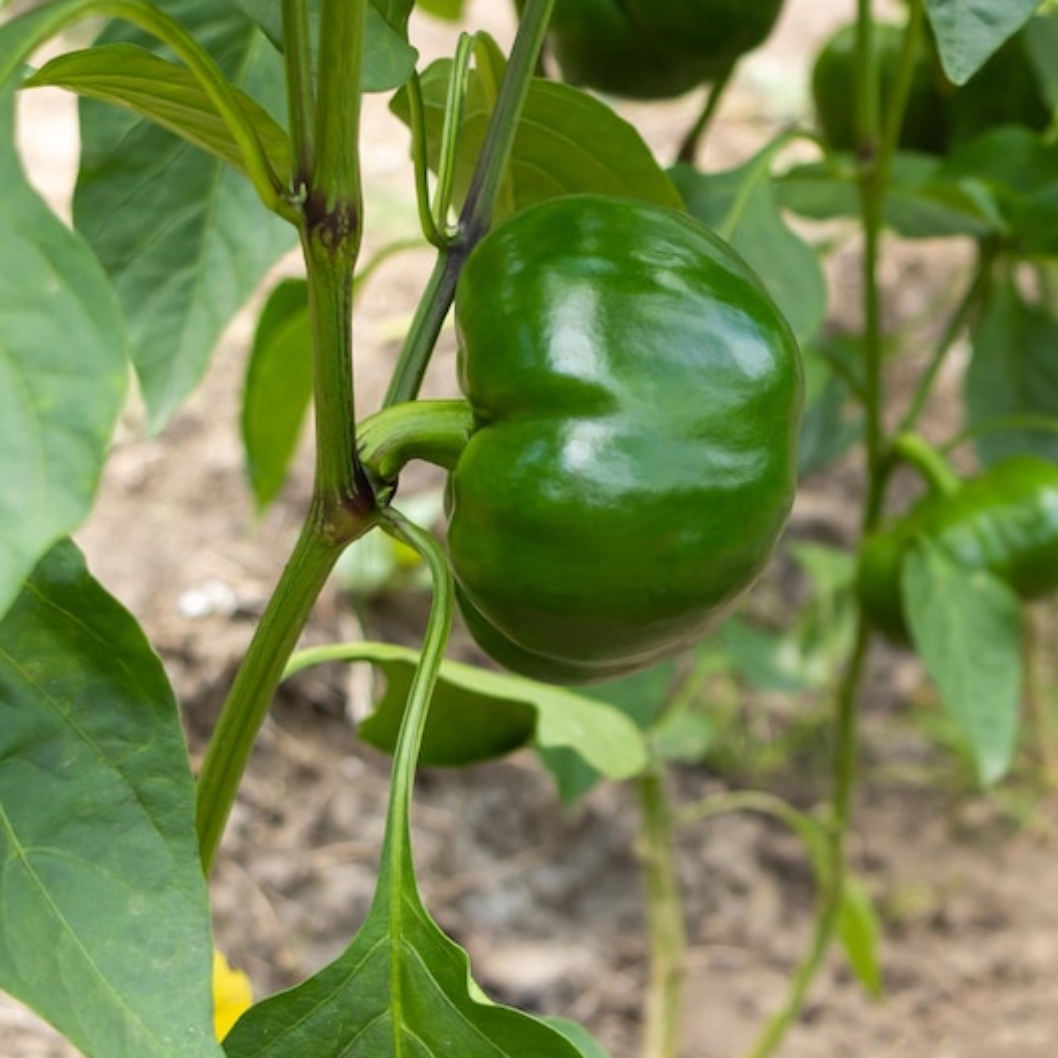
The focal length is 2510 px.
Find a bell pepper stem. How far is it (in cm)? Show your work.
Location: (413, 437)
Edges: (359, 455), (473, 417)
Span in the image = √((473 − 359)² + (455 − 417)²) = 120 px
True span ≈ 2.1 cm
Depth = focal length × true span ÷ span in the image = 2510 × 2.1 ÷ 120 = 43.9 cm
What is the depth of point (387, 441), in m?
0.429
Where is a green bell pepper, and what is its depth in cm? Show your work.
Location: (616, 437)
Edges: (592, 678), (636, 204)
Span in the image = √((636 − 592)² + (678 − 204)²) = 476 px
True span ≈ 8.3 cm
Depth = focal length × true span ÷ span in the image = 2510 × 8.3 ÷ 476 = 43.8 cm
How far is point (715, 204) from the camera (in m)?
0.631
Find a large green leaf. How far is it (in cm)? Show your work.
Location: (491, 713)
Edges: (290, 668), (644, 749)
Span in the image = √((644 − 290)² + (749 − 668)²) = 363 px
True span ≈ 8.1 cm
Depth = focal length × true span ÷ span in the image = 2510 × 8.1 ÷ 363 = 56.0 cm
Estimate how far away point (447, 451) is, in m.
0.446
